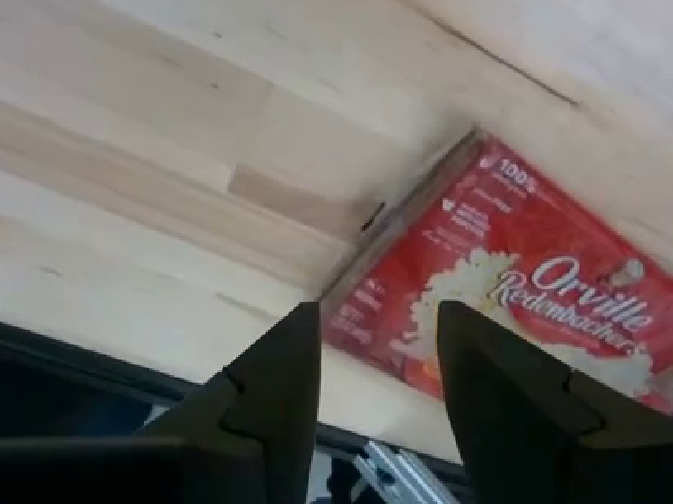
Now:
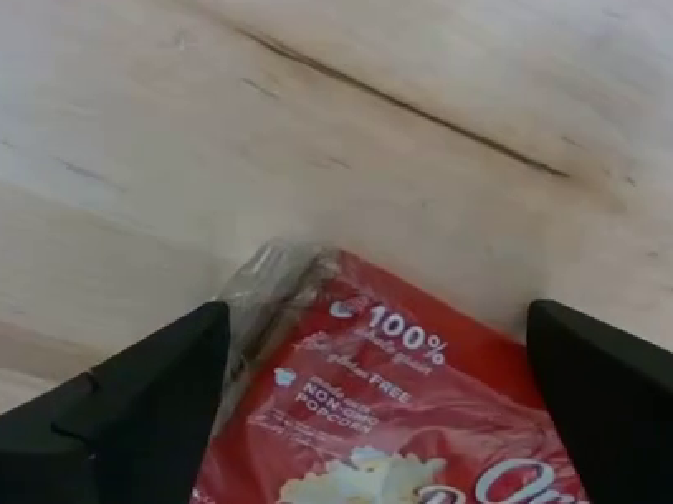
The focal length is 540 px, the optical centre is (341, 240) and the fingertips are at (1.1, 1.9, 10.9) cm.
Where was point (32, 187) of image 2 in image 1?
[298, 92]
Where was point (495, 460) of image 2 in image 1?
[549, 255]
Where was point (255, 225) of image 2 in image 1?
[416, 122]
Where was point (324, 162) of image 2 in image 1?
[458, 89]
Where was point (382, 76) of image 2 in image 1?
[496, 46]
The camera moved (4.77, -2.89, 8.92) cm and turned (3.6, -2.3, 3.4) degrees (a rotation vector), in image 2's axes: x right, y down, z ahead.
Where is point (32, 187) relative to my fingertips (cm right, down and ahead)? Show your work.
In image 1: (298, 92)
Lens distortion: small
Corrected for the turn = (298, 92) rotated by (-3.6, 2.3, -3.4) degrees = (313, 130)
Shift in x = 313 - 32 = 281 px
Pixels from centre = 313 - 341 = -28 px
Depth = (focal length * move right - pixels from centre * move ahead) / shift = (540 * 4.77 - (-28) * 8.92) / 281 = (2575.8 - (-249.76)) / 281 = 2825.56 / 281 = 10.1 cm
Right of the camera = (x - centre x) * depth / focal length = (32 - 341) * 10.1 / 540 = -5.8 cm
Down from the camera = (y - centre y) * depth / focal length = (187 - 240) * 10.1 / 540 = -1.0 cm
Offset = (right, down, depth) - fingertips = (-5.8, -1.0, 10.1) - (1.1, 1.9, 10.9) = (-6.9, -2.9, -0.8) cm
If I closed now, would that point be between the fingertips? no
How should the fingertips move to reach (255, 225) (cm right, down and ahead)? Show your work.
In image 1: (416, 122)
Lens distortion: small
Corrected for the turn = (416, 122) rotated by (-3.6, 2.3, -3.4) degrees = (431, 152)
Shift in x = 431 - 255 = 176 px
Pixels from centre = 431 - 341 = 90 px
Depth = (focal length * move right - pixels from centre * move ahead) / shift = (540 * 4.77 - 90 * 8.92) / 176 = (2575.8 - 802.8) / 176 = 1773 / 176 = 10.1 cm
Right of the camera = (x - centre x) * depth / focal length = (255 - 341) * 10.1 / 540 = -1.6 cm
Down from the camera = (y - centre y) * depth / focal length = (225 - 240) * 10.1 / 540 = -0.3 cm
Offset = (right, down, depth) - fingertips = (-1.6, -0.3, 10.1) - (1.1, 1.9, 10.9) = (-2.7, -2.2, -0.8) cm
If I closed now, would that point be between the fingertips? no
